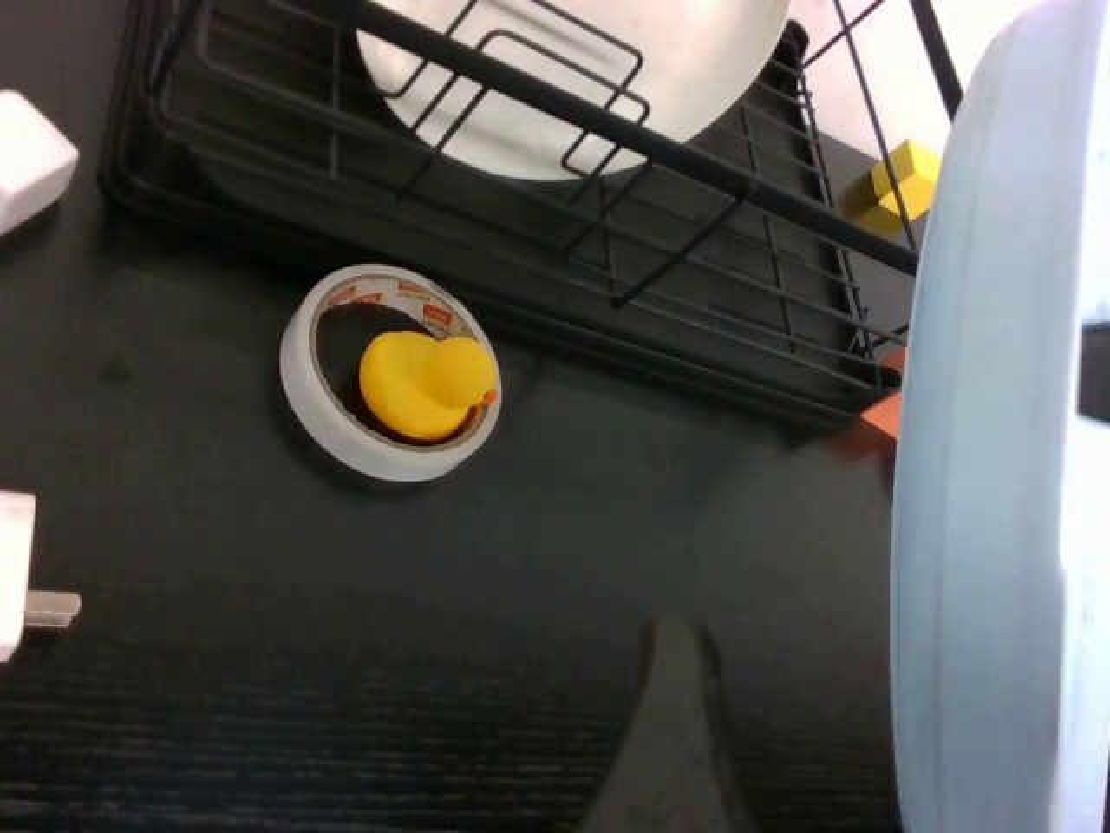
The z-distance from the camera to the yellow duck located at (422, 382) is 0.451 meters.
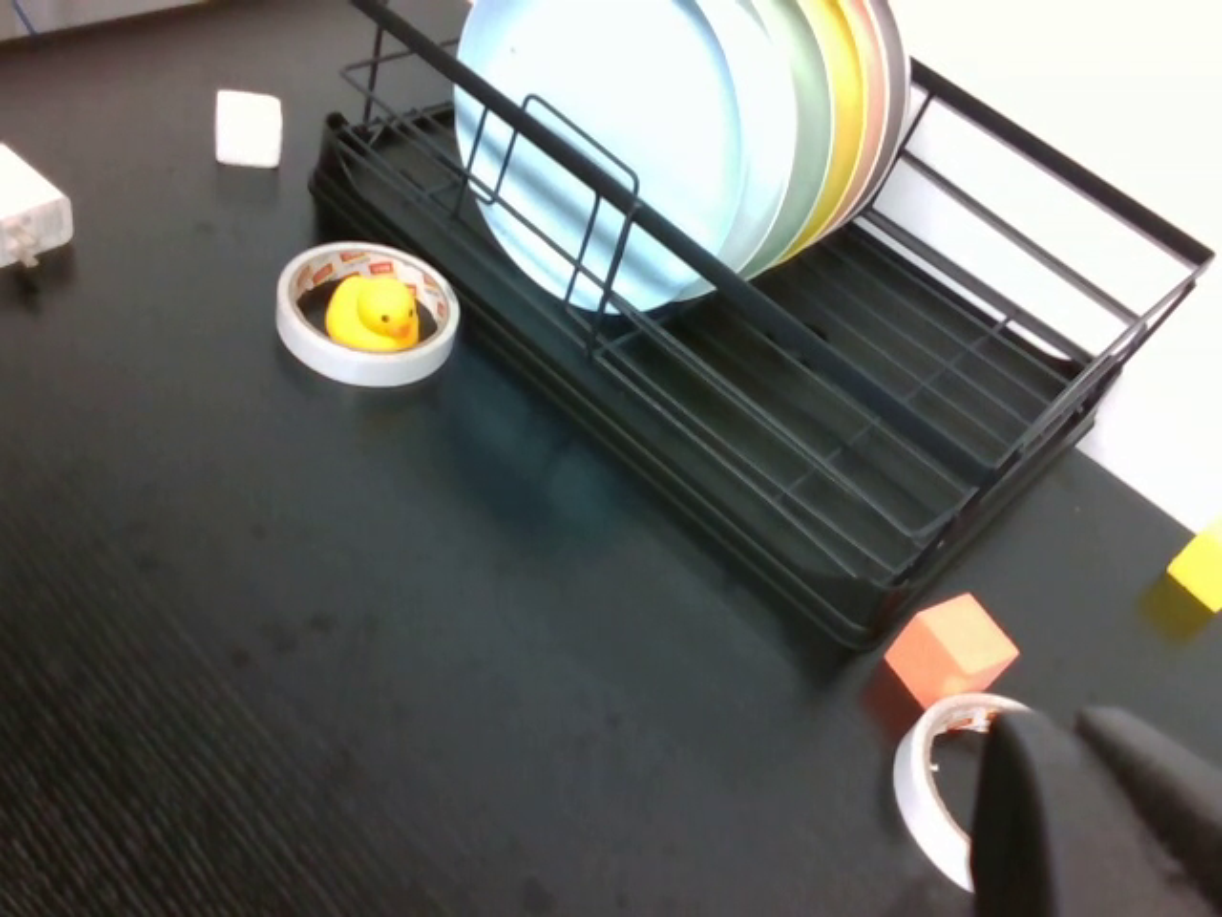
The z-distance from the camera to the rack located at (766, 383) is 0.656 meters.
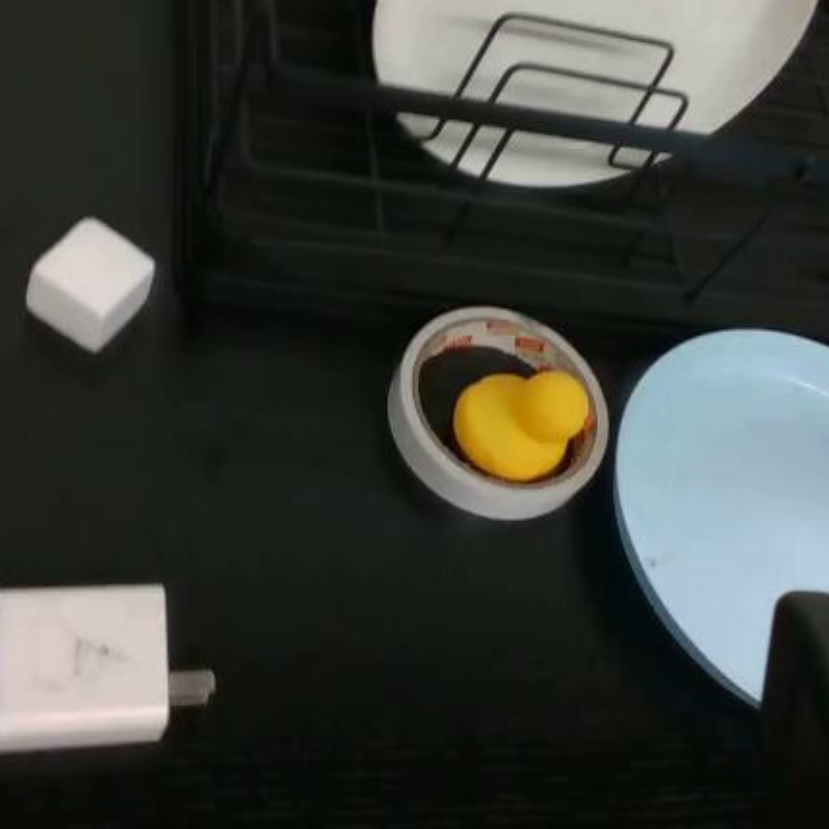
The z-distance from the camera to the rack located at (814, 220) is 0.661 meters.
